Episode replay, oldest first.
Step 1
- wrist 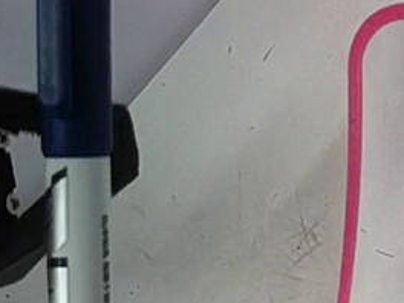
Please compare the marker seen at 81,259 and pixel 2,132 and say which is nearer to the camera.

the marker seen at 81,259

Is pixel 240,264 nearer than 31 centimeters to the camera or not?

no

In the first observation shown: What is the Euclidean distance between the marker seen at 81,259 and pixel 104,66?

2.8 centimeters

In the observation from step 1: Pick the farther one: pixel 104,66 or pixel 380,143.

pixel 380,143

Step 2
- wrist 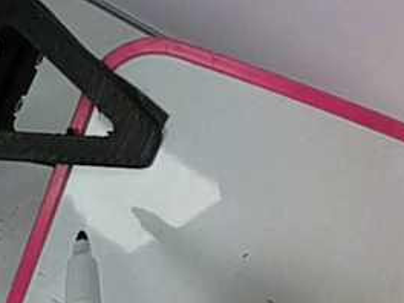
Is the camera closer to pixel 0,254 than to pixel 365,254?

no

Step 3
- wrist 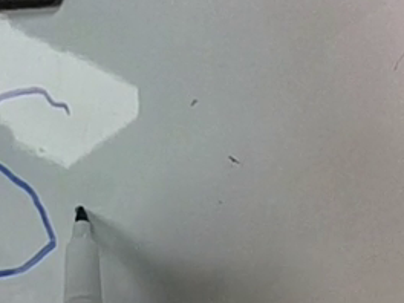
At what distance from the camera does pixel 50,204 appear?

14.0 centimeters

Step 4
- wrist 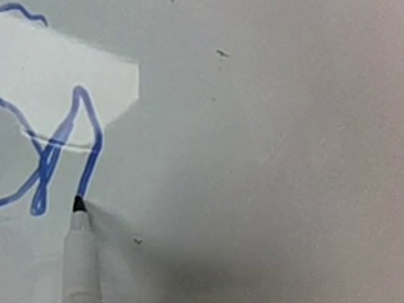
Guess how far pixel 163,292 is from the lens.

14.4 centimeters

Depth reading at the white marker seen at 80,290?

11.2 centimeters

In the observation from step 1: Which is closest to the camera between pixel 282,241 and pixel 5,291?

pixel 282,241

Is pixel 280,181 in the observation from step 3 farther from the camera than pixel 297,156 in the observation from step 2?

no

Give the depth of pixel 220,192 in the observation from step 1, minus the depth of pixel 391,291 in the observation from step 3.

37.6 centimeters

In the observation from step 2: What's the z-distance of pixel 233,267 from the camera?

17.6 centimeters

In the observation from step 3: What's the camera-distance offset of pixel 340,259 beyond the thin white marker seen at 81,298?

3.7 centimeters

